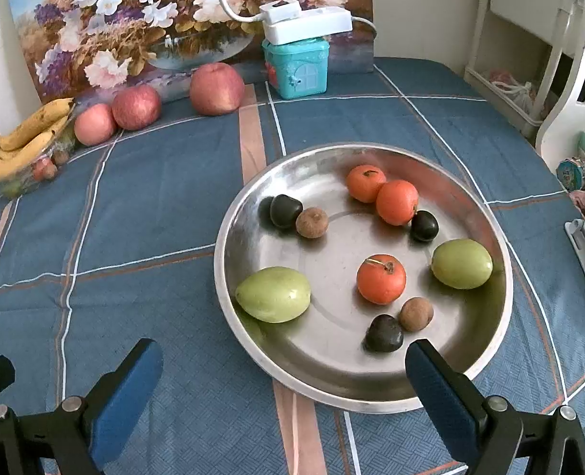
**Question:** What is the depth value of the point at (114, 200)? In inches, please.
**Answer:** about 11.3 in

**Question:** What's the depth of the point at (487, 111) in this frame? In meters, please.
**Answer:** about 0.374 m

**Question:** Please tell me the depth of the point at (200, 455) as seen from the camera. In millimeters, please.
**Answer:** about 149 mm

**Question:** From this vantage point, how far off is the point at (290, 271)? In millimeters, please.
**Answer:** about 197 mm

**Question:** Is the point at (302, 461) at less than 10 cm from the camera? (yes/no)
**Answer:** no

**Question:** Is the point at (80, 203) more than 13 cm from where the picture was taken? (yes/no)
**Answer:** yes

